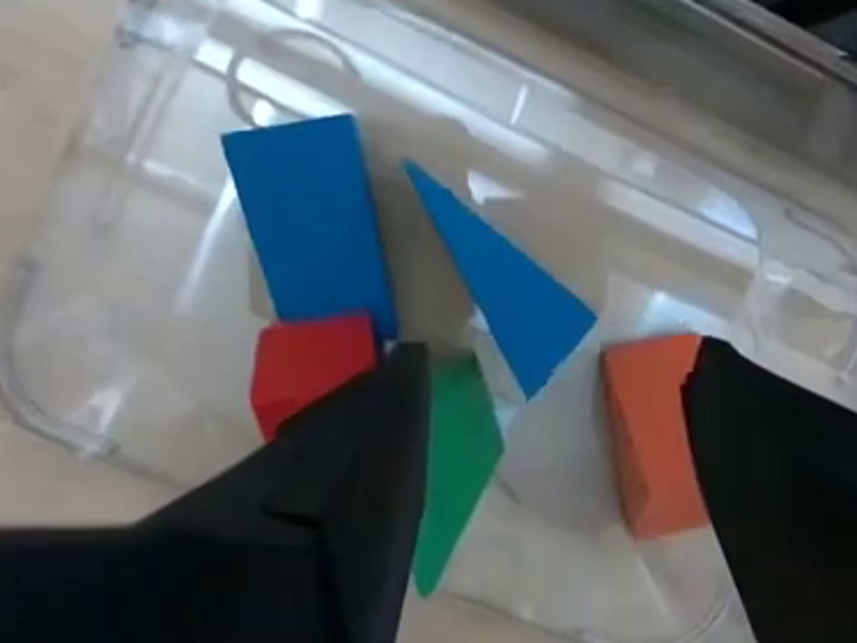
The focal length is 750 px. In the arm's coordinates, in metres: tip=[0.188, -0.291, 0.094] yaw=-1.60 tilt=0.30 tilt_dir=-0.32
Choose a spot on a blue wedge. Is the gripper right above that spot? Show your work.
Blue wedge: pixel (502, 292)
Spot straight below the gripper: (508, 295)
Gap right in the picture: about -0.001 m
Gap up in the picture: about 0.001 m
Picture right, in the arm's axes = (cos(yaw), sin(yaw)) = (cos(-1.60), sin(-1.60)) = (-0.029, -1.000)
Picture up, in the arm's axes = (-sin(yaw), cos(yaw)) = (1.000, -0.029)
Move = gap right * picture right + gap up * picture up = -0.001 * (-0.029, -1.000) + 0.001 * (1.000, -0.029) = (0.001, 0.001) m
New position = tip + move = (0.188, -0.291) + (0.001, 0.001) = (0.189, -0.290) m
Distance to move = sqrt(0.001^2 + 0.001^2) = 0.001 m
Lined up (within 0.02 m)? 0.001 < 0.02, so yes
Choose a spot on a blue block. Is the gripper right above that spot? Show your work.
Blue block: pixel (306, 212)
Spot straight below the gripper: (508, 295)
Gap right in the picture: about -0.048 m
Gap up in the picture: about 0.021 m
Picture right, in the arm's axes = (cos(yaw), sin(yaw)) = (cos(-1.60), sin(-1.60)) = (-0.029, -1.000)
Picture up, in the arm's axes = (-sin(yaw), cos(yaw)) = (1.000, -0.029)
Move = gap right * picture right + gap up * picture up = -0.048 * (-0.029, -1.000) + 0.021 * (1.000, -0.029) = (0.022, 0.047) m
New position = tip + move = (0.188, -0.291) + (0.022, 0.047) = (0.210, -0.244) m
Distance to move = sqrt(0.022^2 + 0.047^2) = 0.052 m
Lined up (within 0.02 m)? 0.052 >= 0.02, so no
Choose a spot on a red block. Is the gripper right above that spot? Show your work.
Red block: pixel (311, 375)
Spot straight below the gripper: (508, 295)
Gap right in the picture: about -0.047 m
Gap up in the picture: about -0.019 m
Picture right, in the arm's axes = (cos(yaw), sin(yaw)) = (cos(-1.60), sin(-1.60)) = (-0.029, -1.000)
Picture up, in the arm's axes = (-sin(yaw), cos(yaw)) = (1.000, -0.029)
Move = gap right * picture right + gap up * picture up = -0.047 * (-0.029, -1.000) + (-0.019) * (1.000, -0.029) = (-0.018, 0.048) m
New position = tip + move = (0.188, -0.291) + (-0.018, 0.048) = (0.170, -0.243) m
Distance to move = sqrt((-0.018)^2 + 0.048^2) = 0.051 m
Lined up (within 0.02 m)? 0.051 >= 0.02, so no
